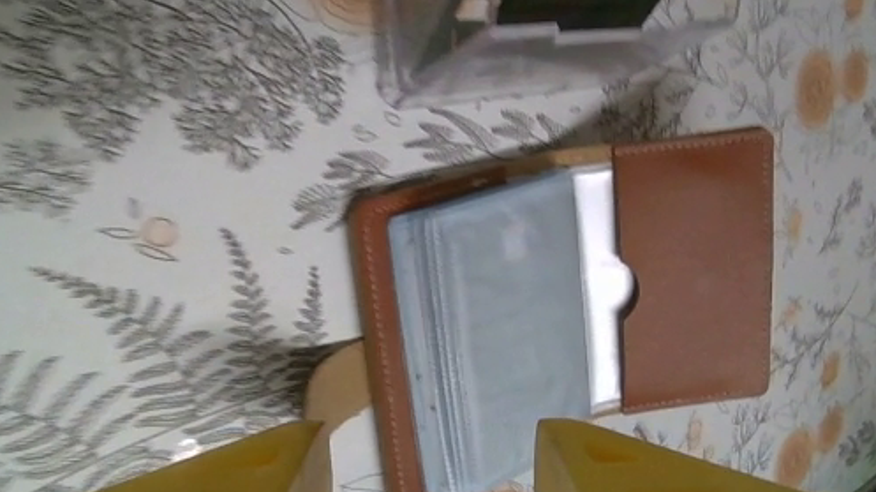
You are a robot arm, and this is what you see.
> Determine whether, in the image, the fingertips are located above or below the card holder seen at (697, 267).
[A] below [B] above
[A]
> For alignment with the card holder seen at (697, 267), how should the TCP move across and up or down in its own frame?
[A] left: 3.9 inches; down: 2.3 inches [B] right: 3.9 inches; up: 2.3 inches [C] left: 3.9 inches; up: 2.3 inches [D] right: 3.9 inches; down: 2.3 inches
[D]
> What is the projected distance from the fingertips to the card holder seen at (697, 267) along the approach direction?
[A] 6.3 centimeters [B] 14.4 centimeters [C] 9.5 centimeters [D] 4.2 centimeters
[B]
